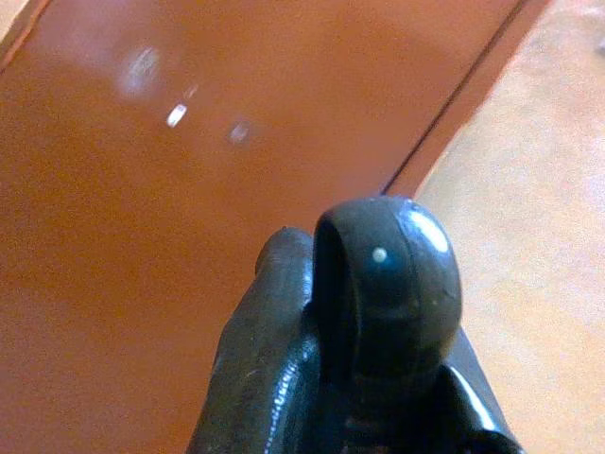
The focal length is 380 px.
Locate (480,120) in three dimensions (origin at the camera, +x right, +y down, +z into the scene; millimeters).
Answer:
(299, -172, 656)

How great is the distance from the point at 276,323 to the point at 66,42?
3.385ft

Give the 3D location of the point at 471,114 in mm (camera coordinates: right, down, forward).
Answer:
(282, -181, 653)

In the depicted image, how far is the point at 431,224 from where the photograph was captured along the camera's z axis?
6.4cm

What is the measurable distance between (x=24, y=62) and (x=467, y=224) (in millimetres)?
982

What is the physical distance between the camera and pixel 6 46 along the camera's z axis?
0.850 meters

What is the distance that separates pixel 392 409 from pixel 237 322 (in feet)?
0.093

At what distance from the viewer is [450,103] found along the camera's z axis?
2.163 feet

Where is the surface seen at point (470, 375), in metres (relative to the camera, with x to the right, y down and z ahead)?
(0.026, 0.024, 0.060)

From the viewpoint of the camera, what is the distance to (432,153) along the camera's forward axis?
0.649 metres

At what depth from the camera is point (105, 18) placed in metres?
0.843

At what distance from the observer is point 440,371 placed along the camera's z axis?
6.0 cm

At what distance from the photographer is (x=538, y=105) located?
639 mm

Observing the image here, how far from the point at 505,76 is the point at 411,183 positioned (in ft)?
0.833

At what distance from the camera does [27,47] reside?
85.6 centimetres

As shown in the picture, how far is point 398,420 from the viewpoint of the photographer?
0.060m
